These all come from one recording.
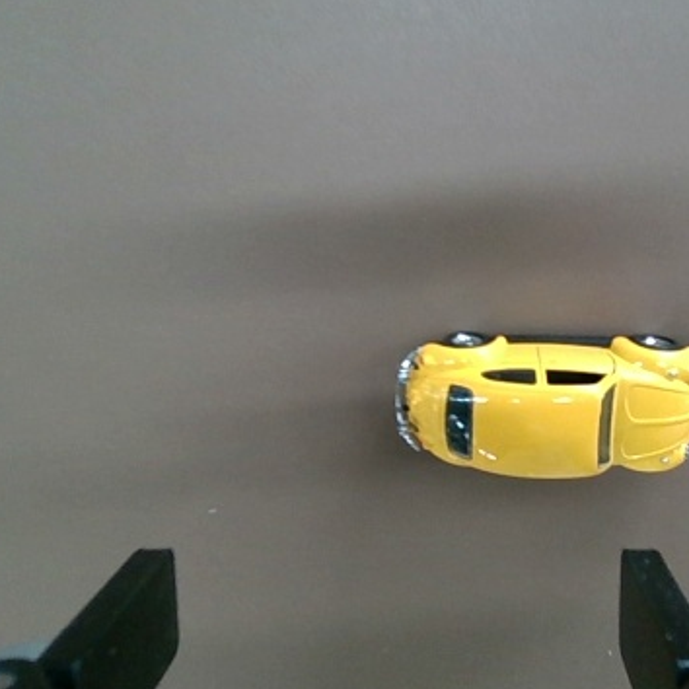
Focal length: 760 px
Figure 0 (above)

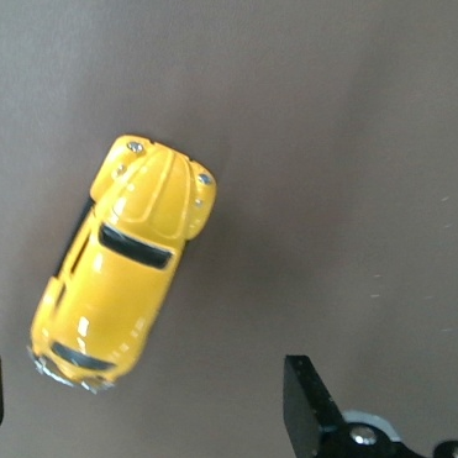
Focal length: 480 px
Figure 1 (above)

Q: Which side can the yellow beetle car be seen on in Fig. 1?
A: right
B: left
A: B: left
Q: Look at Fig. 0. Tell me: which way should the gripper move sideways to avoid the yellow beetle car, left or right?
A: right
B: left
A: B: left
